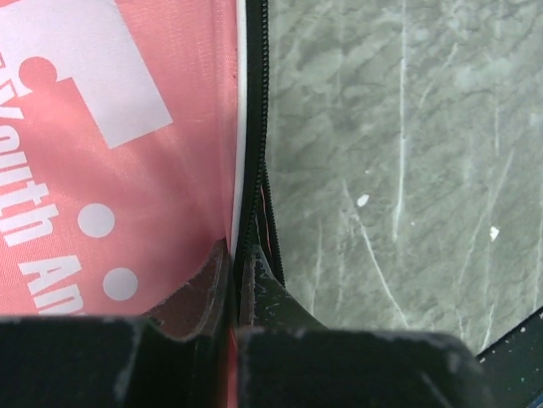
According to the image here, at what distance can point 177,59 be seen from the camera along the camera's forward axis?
177 mm

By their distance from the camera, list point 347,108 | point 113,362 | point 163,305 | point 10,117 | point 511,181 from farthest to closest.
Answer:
1. point 511,181
2. point 347,108
3. point 10,117
4. point 163,305
5. point 113,362

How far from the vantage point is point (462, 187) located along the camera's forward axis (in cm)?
24.1

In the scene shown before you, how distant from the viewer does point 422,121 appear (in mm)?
224

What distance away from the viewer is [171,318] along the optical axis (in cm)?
7.7

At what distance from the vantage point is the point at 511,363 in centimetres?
27.2

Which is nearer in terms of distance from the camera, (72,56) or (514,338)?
(72,56)

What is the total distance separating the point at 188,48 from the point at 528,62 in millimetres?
219

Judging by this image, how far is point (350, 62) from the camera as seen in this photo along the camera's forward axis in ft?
0.662

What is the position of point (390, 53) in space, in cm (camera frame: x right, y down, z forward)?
(6.4, -8.1, 21.1)

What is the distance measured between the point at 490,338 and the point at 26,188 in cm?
28.9

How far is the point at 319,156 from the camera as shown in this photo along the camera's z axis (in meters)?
0.199

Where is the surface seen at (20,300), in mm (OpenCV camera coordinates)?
(-111, 43, 166)

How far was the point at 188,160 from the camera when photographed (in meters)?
0.181

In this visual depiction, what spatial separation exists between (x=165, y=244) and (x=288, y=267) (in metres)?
0.062

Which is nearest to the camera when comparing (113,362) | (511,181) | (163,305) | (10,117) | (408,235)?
(113,362)

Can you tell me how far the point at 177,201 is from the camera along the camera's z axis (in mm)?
184

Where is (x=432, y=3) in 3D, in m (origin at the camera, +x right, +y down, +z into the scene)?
(0.090, -0.112, 0.220)

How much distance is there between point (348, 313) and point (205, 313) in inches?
5.90

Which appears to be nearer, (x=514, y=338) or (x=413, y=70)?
(x=413, y=70)

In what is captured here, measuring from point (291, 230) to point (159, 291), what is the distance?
0.232 ft

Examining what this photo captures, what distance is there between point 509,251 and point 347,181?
13.9cm
